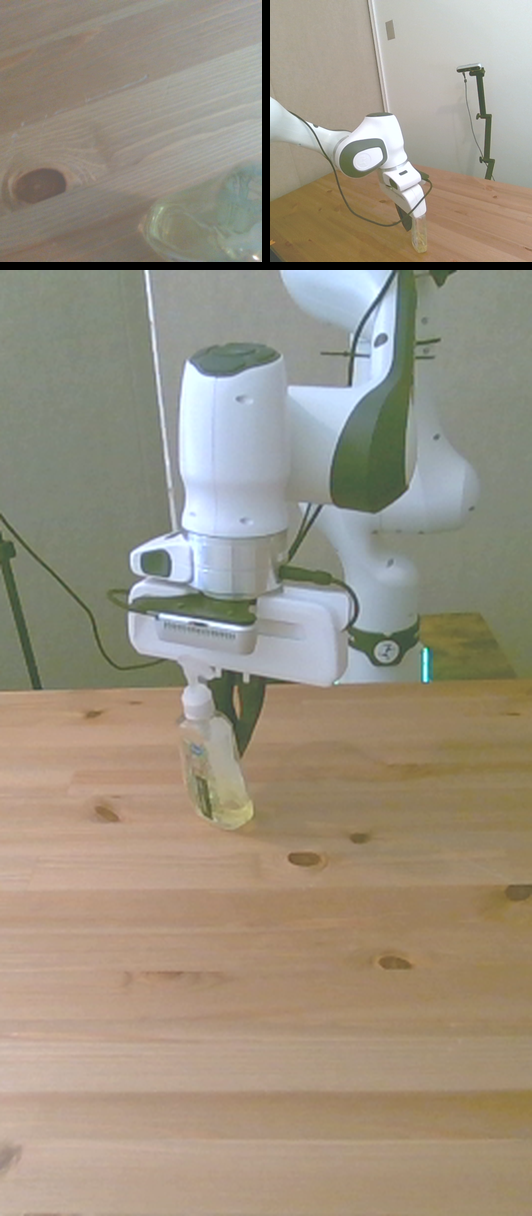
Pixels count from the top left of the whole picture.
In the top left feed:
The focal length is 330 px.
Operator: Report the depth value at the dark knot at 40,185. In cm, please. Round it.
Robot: 21
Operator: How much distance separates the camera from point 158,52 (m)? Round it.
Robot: 0.22
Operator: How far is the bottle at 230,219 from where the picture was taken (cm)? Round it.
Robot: 20
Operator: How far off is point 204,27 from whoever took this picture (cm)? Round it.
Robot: 22
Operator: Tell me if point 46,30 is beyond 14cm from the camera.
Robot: yes
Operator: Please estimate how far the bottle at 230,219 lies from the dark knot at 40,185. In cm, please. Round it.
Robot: 12
